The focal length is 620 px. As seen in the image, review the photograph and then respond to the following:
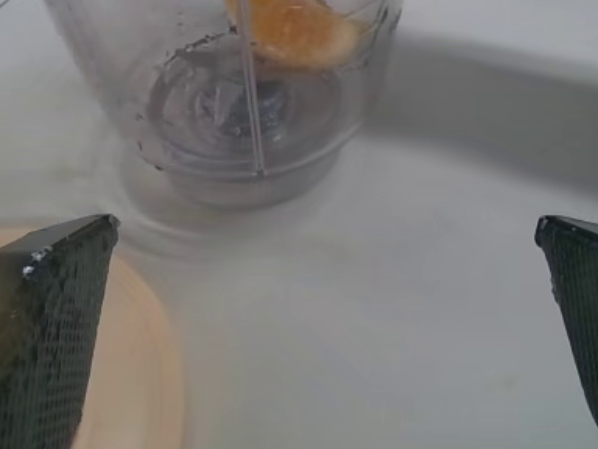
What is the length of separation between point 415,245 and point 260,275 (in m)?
0.05

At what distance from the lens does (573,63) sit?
26.8cm

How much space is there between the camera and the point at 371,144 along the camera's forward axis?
23.8 centimetres

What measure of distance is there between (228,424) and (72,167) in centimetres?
12.6

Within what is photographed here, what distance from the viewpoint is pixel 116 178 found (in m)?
0.23

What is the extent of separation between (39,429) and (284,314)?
0.420 feet

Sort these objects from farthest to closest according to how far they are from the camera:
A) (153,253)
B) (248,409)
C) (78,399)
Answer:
(153,253) → (248,409) → (78,399)

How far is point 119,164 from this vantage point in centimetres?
23.9

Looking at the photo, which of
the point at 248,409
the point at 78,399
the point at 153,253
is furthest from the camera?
the point at 153,253

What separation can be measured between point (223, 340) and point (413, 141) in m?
0.11

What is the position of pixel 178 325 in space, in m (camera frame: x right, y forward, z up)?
(-0.038, 0.191, -0.031)

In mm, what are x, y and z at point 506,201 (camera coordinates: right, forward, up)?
(72, 218, 8)

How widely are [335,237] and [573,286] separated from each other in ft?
0.41

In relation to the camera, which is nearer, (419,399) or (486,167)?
(419,399)

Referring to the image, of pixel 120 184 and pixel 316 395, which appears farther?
pixel 120 184

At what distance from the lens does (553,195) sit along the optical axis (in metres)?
0.22

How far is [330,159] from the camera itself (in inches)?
9.21

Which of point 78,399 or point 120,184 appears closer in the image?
point 78,399

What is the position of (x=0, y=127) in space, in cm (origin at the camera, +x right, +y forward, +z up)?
(-12.9, 25.6, 4.2)

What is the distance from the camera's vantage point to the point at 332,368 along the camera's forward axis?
0.593 ft

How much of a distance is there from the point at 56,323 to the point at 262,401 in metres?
0.11

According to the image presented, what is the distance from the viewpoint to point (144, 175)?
235mm

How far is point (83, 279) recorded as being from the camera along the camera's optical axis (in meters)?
0.08
